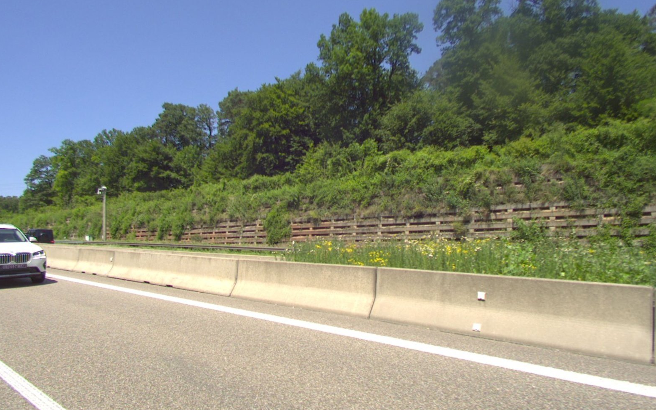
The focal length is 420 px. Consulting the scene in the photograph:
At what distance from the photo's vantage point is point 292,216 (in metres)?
39.8

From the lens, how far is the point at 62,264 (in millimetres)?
15091

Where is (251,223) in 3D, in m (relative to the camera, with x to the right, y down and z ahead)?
(-7.89, 1.87, 42.82)

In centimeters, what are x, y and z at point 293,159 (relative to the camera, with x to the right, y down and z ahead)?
(-582, -716, 6879)

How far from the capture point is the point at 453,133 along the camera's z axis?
5086 centimetres

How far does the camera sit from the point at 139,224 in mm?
56698

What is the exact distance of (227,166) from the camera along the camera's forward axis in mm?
72928

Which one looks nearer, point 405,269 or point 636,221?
point 405,269

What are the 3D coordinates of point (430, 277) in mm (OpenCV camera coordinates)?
(1527, 1053, 6352)

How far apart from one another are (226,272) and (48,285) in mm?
5961

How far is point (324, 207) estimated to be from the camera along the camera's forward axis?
37.8m

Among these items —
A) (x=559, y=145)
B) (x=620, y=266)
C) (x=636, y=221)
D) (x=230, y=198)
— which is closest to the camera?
(x=620, y=266)

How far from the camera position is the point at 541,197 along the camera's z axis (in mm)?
27109

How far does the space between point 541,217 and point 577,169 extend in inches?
130

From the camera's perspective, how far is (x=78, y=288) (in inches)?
418

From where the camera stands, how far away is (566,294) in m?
5.24

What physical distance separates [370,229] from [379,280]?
89.3ft

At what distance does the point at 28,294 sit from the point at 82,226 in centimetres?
6867

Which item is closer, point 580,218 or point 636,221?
point 636,221

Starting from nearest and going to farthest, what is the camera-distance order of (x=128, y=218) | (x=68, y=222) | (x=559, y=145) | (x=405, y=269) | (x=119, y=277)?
(x=405, y=269), (x=119, y=277), (x=559, y=145), (x=128, y=218), (x=68, y=222)

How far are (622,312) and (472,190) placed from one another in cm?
2572

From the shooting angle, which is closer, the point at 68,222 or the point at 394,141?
the point at 394,141

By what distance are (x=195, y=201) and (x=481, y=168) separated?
33957 millimetres
